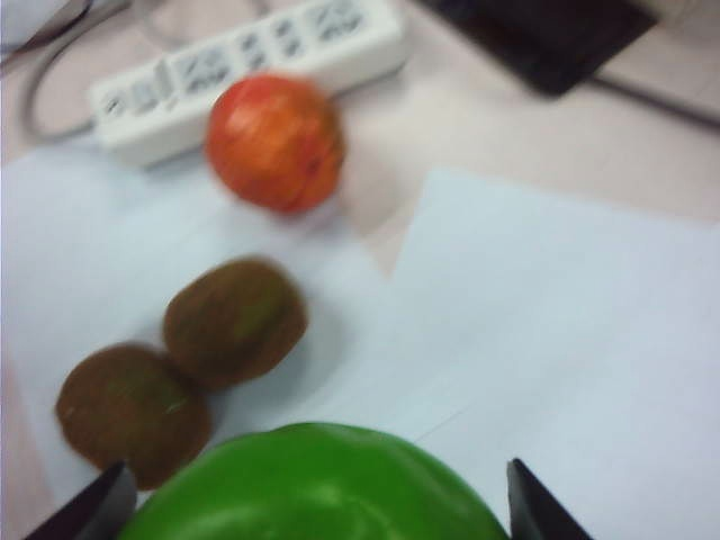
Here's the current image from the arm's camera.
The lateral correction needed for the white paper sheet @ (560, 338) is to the right.
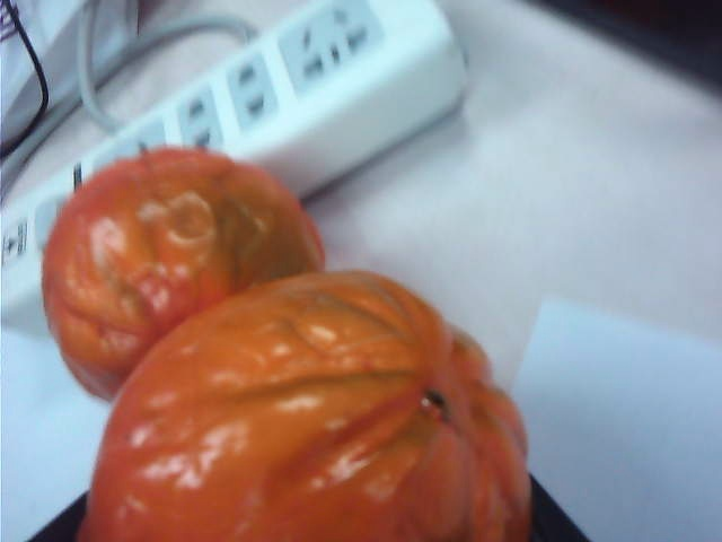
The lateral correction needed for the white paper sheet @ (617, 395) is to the right.
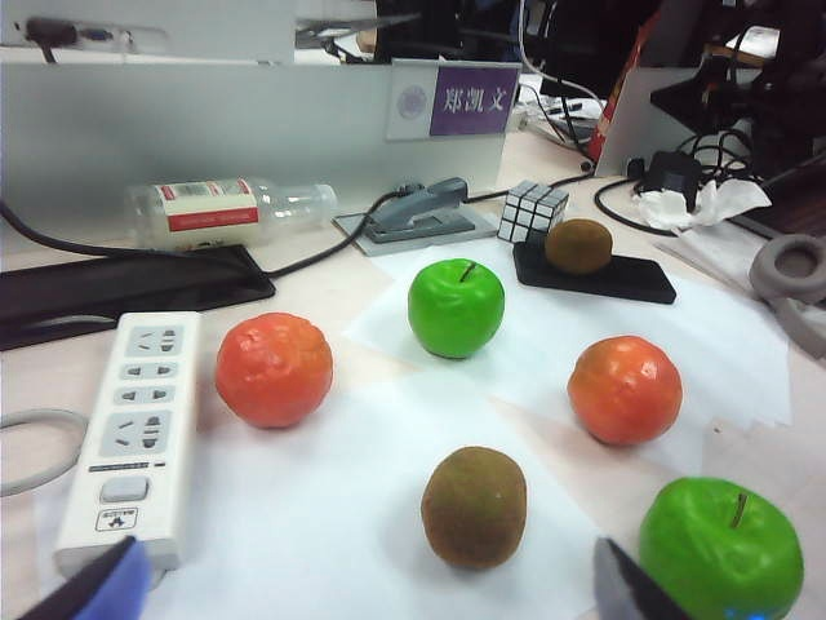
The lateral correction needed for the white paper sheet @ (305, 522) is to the left.
